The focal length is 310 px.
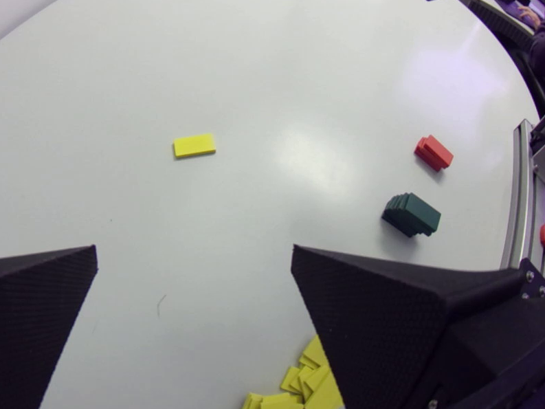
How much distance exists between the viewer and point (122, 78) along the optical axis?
341 mm

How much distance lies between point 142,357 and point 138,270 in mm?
80

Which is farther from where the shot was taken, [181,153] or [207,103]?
[207,103]

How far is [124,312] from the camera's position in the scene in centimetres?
23.9

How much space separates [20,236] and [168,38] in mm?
331

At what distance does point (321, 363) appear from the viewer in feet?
0.773

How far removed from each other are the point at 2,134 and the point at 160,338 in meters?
0.324

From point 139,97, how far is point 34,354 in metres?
0.339

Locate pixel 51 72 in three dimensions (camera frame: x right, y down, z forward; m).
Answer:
(-0.303, -0.186, 0.330)

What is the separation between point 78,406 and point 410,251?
35.2cm

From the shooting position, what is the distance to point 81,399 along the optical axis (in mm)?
199

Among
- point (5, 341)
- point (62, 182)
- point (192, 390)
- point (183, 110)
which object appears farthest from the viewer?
point (183, 110)

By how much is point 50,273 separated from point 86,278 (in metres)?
0.024

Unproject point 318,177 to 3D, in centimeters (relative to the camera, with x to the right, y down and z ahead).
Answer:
(4.9, -2.8, 32.5)

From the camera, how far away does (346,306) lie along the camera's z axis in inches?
3.21

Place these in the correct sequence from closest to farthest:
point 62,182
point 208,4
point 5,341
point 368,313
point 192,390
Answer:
point 5,341 < point 368,313 < point 192,390 < point 62,182 < point 208,4

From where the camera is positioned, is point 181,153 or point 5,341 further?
point 181,153

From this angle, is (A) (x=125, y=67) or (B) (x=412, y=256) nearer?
(B) (x=412, y=256)

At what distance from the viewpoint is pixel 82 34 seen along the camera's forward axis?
36.8 cm

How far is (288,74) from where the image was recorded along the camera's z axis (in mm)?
381

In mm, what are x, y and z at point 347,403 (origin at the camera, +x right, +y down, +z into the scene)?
(26, 58, 77)

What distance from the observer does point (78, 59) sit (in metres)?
0.346

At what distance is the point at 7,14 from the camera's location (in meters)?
0.340
